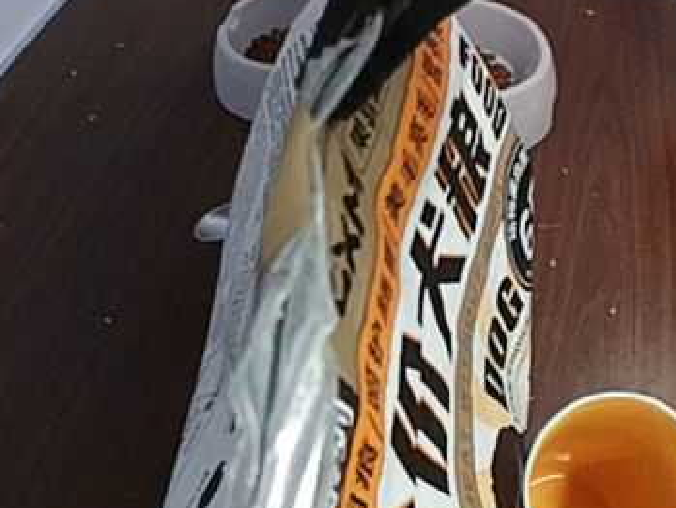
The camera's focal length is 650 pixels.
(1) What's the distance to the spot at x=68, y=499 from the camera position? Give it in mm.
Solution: It's about 372 millimetres away.
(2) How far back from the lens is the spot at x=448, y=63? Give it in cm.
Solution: Around 21.6 centimetres.
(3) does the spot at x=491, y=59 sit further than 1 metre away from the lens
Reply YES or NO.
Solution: NO
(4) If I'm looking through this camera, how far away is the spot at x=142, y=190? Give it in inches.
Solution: Its depth is about 20.4 inches.
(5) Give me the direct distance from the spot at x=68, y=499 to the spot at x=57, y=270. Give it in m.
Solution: Roughly 0.186 metres.
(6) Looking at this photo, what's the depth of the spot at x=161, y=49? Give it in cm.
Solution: Its depth is about 62.8 centimetres.
